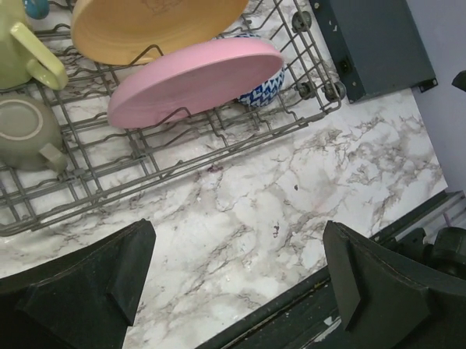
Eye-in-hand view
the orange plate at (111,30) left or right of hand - Left.
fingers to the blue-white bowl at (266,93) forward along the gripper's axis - 32 cm.
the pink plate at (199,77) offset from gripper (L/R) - 5 cm left.
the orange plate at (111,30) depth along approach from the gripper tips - 28 cm.
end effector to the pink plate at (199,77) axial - 21 cm.
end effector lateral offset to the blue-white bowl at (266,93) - 3 cm right.
